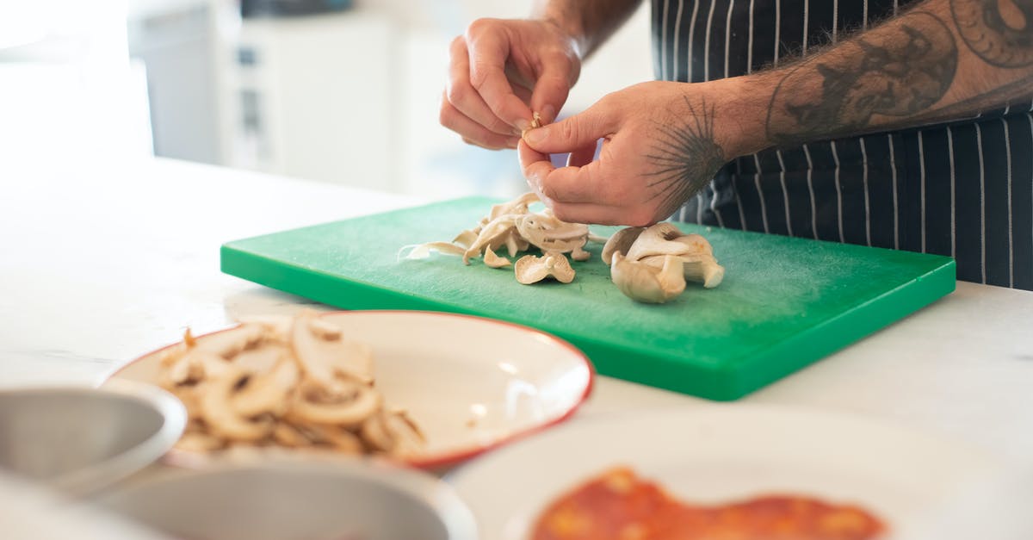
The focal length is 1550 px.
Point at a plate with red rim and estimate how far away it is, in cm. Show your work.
Position in the image: (448, 381)
Edges: (114, 373), (589, 381)
Size in the image = √((589 − 114)² + (381 − 373)²) = 475 px
True size ≈ 24.9 cm
Depth = focal length × true size ÷ size in the image = 1550 × 24.9 ÷ 475 = 81.3 cm
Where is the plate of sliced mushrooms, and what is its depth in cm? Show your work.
Position in the image: (366, 385)
Edges: (114, 376), (593, 376)
Size in the image = 593 − 114 = 479 px
True size ≈ 23.1 cm
Depth = focal length × true size ÷ size in the image = 1550 × 23.1 ÷ 479 = 74.7 cm
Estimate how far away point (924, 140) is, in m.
1.158
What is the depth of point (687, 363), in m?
0.834
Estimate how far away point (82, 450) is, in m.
0.637
